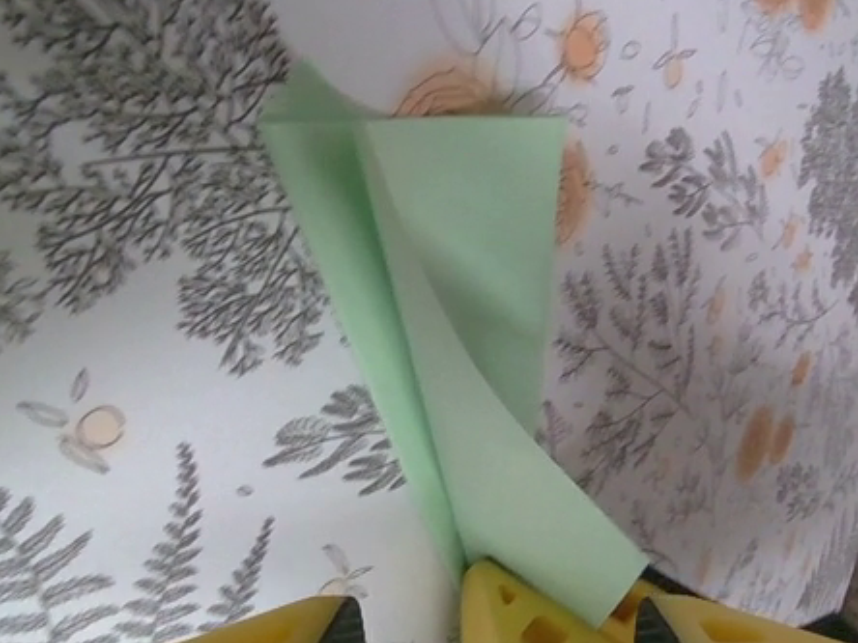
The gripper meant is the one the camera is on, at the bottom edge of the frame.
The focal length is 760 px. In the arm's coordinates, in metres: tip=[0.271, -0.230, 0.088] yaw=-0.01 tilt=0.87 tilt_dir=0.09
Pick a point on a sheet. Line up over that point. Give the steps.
Sheet: at (124, 450)
Where the gripper would land: (191, 449)
Gap right in the image: about -0.012 m
Gap up in the image: about 0.005 m
Image right, in the arm's axes = (cos(yaw), sin(yaw)) = (cos(-0.01), sin(-0.01)) = (1.000, -0.010)
Image up, in the arm's axes = (-sin(yaw), cos(yaw)) = (0.010, 1.000)
Move = gap right * image right + gap up * image up = -0.012 * (1.000, -0.010) + 0.005 * (0.010, 1.000) = (-0.012, 0.005) m
Goal = tip + move = (0.271, -0.230) + (-0.012, 0.005) = (0.259, -0.225) m
Distance to move = sqrt((-0.012)^2 + 0.005^2) = 0.013 m
Lined up already (within 0.02 m)? 0.013 < 0.02, so yes
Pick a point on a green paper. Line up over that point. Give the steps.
Green paper: at (426, 213)
Where the gripper would land: (191, 449)
Gap right in the image: about 0.058 m
Gap up in the image: about 0.036 m
Image right, in the arm's axes = (cos(yaw), sin(yaw)) = (cos(-0.01), sin(-0.01)) = (1.000, -0.010)
Image up, in the arm's axes = (-sin(yaw), cos(yaw)) = (0.010, 1.000)
Move = gap right * image right + gap up * image up = 0.058 * (1.000, -0.010) + 0.036 * (0.010, 1.000) = (0.058, 0.035) m
Goal = tip + move = (0.271, -0.230) + (0.058, 0.035) = (0.329, -0.195) m
Distance to move = sqrt(0.058^2 + 0.035^2) = 0.068 m
Lined up already (within 0.02 m)? 0.068 >= 0.02, so no
